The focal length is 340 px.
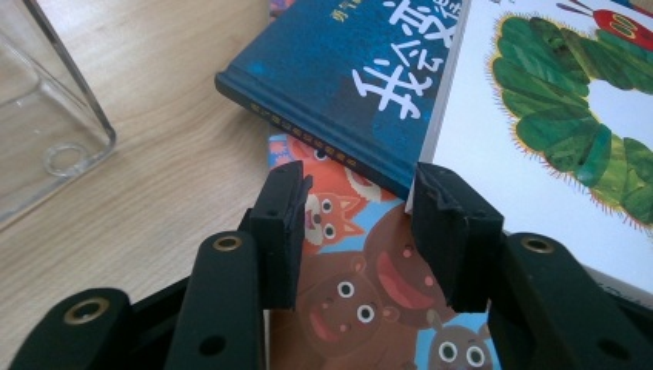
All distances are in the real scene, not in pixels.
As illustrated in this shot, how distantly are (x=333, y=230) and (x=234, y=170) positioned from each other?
0.179 feet

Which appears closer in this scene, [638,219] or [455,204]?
[455,204]

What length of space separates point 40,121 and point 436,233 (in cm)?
16.2

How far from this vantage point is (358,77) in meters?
0.14

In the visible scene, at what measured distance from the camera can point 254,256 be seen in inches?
2.62

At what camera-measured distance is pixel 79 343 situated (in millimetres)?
48

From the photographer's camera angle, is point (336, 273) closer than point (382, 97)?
Yes

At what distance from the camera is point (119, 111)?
0.15 metres

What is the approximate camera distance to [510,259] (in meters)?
0.07

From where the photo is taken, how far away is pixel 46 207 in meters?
0.12

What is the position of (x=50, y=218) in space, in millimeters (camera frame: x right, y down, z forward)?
(-103, 12, 123)

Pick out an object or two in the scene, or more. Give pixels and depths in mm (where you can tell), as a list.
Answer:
- clear acrylic rack (39, 131)
- white caterpillar book (569, 116): 134 mm
- dark blue book (347, 70): 144 mm
- fox-cover book (347, 255): 116 mm

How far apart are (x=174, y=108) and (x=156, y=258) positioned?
2.74 inches

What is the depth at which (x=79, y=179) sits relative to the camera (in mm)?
131

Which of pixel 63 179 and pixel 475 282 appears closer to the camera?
pixel 475 282

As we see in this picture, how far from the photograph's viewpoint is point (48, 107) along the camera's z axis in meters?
0.14

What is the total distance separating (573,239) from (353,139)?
80 mm

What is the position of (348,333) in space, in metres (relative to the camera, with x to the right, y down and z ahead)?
(0.007, 0.047, 0.104)
